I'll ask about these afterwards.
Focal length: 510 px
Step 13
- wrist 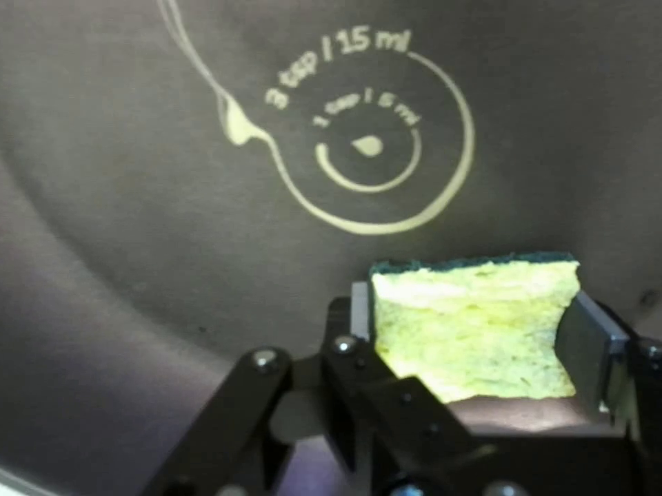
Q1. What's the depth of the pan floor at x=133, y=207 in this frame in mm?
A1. Around 168 millimeters

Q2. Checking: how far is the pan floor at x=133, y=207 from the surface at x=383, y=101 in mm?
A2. Around 88 millimeters

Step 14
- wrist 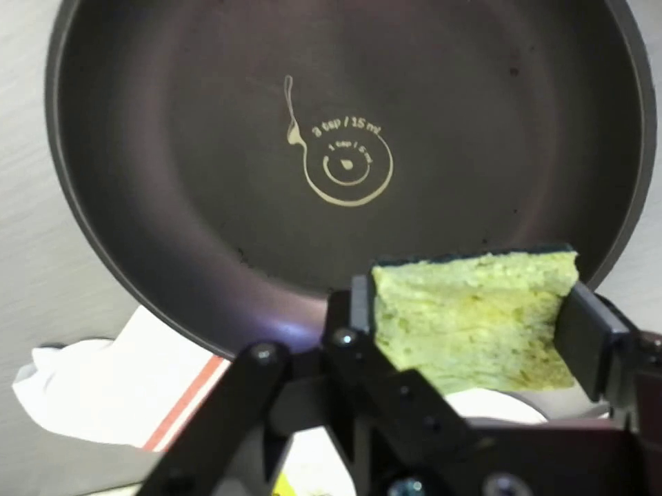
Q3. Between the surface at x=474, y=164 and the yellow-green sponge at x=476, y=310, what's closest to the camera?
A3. The yellow-green sponge at x=476, y=310

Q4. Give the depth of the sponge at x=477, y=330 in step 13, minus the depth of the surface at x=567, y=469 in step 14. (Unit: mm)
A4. 71 millimeters

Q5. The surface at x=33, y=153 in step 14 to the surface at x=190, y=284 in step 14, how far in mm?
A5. Around 140 millimeters

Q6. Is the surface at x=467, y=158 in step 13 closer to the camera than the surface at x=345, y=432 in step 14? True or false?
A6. False

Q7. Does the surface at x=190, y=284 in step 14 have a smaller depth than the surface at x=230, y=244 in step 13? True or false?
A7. False

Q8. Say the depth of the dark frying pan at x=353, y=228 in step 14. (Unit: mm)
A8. Around 346 millimeters

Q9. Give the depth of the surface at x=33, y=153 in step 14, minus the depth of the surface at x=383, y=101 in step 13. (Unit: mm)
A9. 219 millimeters

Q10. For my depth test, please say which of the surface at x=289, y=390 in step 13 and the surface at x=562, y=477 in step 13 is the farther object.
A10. The surface at x=289, y=390 in step 13

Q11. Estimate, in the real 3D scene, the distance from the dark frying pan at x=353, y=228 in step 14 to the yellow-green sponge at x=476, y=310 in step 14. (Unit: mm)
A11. Around 197 millimeters

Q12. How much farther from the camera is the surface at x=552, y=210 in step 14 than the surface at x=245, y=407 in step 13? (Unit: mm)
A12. 214 millimeters

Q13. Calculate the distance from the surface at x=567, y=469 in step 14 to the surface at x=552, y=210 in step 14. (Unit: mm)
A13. Around 259 millimeters

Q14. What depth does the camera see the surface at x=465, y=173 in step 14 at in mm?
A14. Around 311 millimeters

